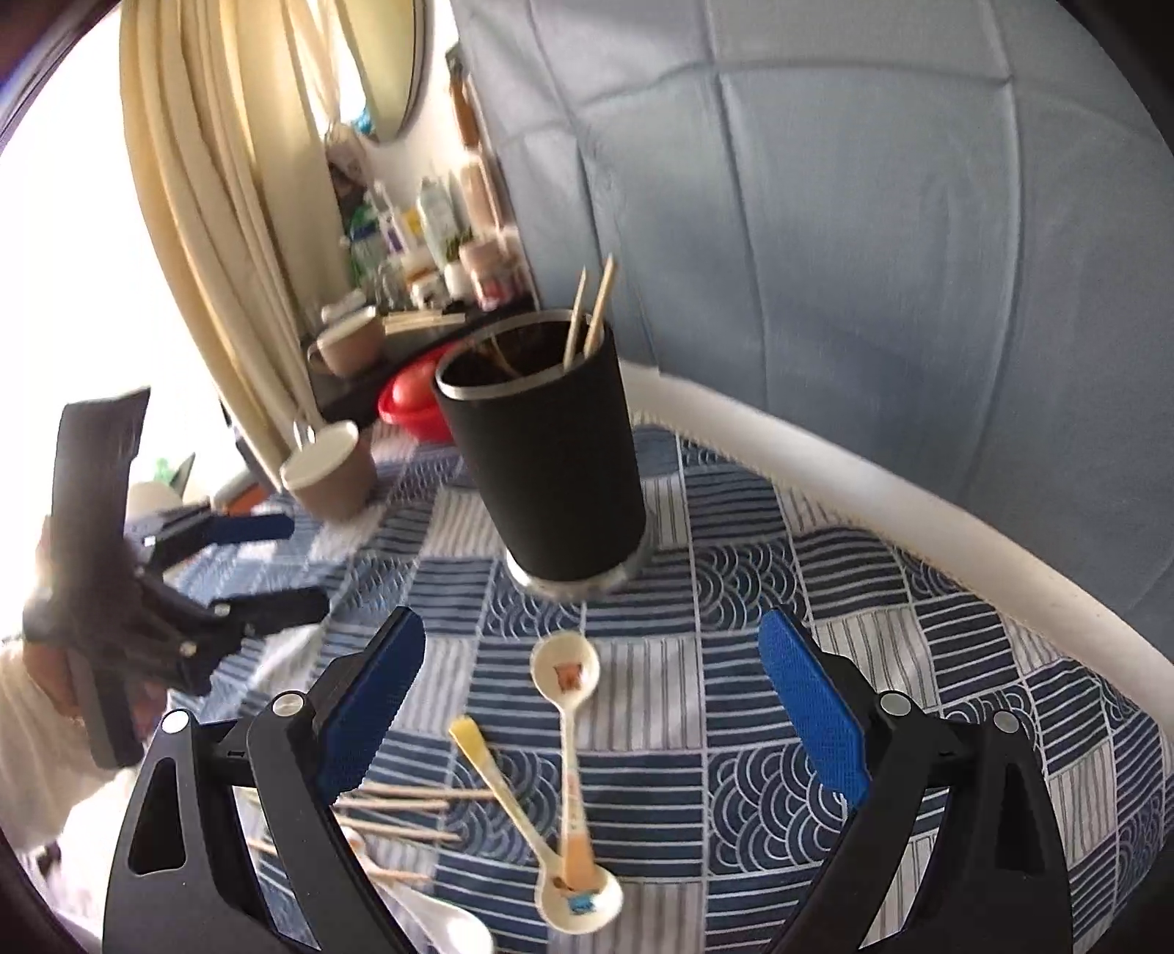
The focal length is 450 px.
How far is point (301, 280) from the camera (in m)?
0.871
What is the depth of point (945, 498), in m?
0.269
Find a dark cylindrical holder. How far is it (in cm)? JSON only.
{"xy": [544, 442], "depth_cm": 22.8}
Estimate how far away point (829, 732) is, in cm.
7.1
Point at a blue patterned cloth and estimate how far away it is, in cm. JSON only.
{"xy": [711, 816], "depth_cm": 18.1}
